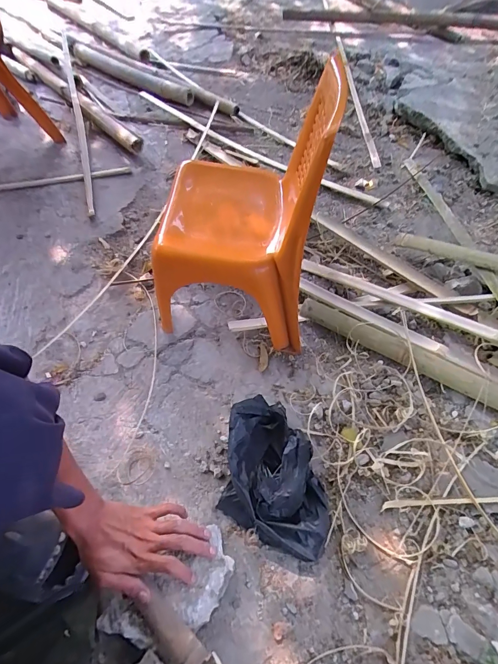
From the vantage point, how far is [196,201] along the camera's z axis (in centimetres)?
64.3

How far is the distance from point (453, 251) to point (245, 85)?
3.401 feet

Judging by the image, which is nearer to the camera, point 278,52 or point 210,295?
point 210,295

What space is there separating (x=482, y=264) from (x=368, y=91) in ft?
2.691

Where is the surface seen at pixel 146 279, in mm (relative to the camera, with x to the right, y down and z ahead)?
(-249, -127, 842)

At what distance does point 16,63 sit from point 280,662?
2393mm

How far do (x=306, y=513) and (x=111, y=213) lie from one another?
3.002ft

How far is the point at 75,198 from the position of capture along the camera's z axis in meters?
1.057

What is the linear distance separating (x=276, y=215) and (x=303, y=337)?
0.854 ft

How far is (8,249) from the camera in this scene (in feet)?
3.021

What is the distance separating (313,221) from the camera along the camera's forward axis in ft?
2.863

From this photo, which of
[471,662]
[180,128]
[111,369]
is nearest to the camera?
[471,662]

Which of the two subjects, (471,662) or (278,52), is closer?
(471,662)

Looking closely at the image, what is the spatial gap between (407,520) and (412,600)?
104 millimetres

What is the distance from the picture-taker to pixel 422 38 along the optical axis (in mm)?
1460

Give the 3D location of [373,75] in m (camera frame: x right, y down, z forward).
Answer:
(0.445, -0.916, 1.240)

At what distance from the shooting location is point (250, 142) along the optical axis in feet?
3.622

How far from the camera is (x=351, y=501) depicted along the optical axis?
573mm

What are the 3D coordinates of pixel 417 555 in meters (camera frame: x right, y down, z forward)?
(0.256, 0.339, 0.528)

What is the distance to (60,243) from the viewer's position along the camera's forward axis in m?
0.902

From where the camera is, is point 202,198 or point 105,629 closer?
point 105,629

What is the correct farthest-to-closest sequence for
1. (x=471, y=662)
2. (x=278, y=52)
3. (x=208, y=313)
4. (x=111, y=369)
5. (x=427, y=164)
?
1. (x=278, y=52)
2. (x=427, y=164)
3. (x=208, y=313)
4. (x=111, y=369)
5. (x=471, y=662)

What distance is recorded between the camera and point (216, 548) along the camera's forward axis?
0.518 metres
